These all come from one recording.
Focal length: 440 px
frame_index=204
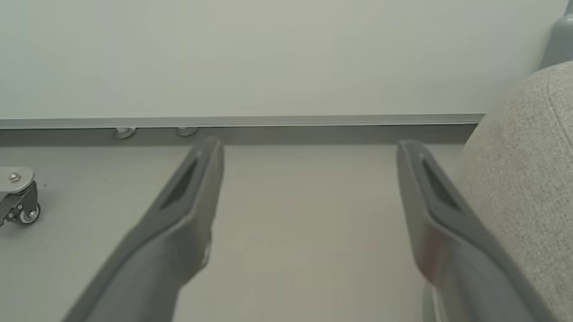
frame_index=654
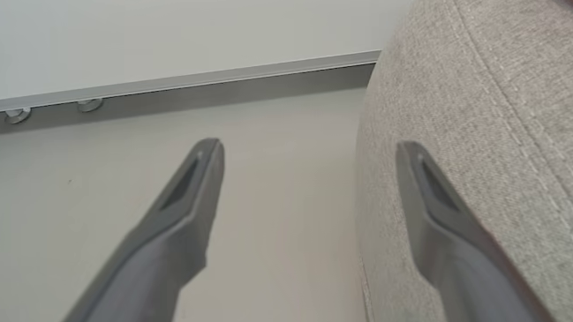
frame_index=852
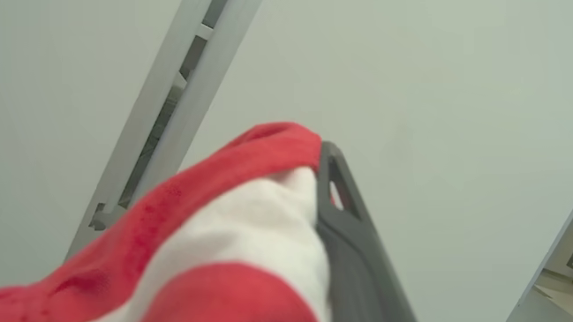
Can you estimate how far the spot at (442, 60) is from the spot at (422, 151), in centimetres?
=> Around 16.3 cm.
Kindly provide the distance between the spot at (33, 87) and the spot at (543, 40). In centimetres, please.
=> Around 84.4 cm.
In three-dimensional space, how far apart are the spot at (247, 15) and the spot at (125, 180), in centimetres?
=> Around 26.8 cm.
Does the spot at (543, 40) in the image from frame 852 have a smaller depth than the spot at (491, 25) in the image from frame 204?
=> No.
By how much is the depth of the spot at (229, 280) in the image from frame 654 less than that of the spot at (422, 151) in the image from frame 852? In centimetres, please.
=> 29.6 cm.
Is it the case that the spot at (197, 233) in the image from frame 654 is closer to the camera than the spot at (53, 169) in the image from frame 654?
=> Yes.
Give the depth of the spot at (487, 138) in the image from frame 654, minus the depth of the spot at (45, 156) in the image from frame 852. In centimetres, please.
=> -36.4 cm.
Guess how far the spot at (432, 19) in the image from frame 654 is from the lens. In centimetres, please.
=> Around 20.6 cm.
